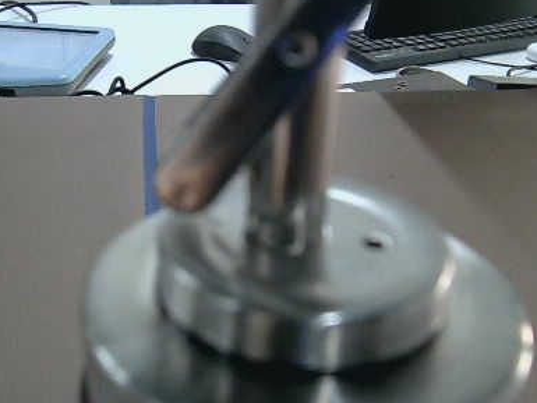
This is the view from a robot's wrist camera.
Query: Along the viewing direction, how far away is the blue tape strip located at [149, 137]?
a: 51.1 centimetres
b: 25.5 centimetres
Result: a
